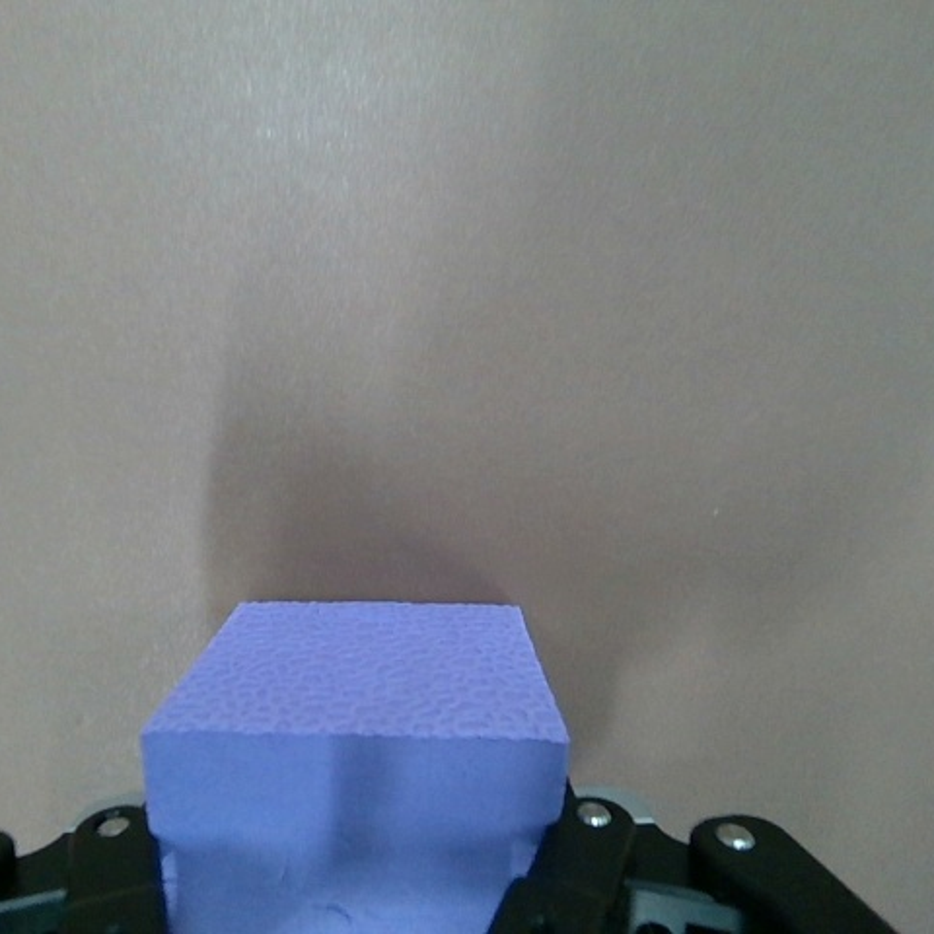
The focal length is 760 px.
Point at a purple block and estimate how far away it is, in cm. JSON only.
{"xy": [355, 759], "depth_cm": 10.2}
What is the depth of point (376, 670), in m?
0.126
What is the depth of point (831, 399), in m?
0.155
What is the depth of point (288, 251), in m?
0.154
